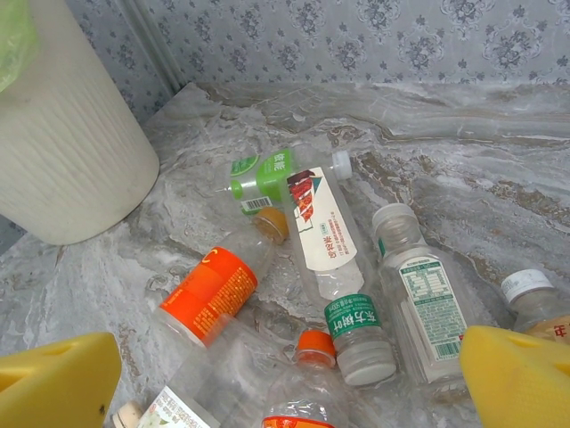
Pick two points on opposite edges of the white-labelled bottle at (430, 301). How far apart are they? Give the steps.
Actual size ≈ 15.7 cm
Edge pixels: (404, 205), (456, 396)
Apparent size = √((456 − 404)² + (396 − 205)²) = 198 px
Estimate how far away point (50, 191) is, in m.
0.408
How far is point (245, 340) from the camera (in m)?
0.300
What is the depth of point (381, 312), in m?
0.306
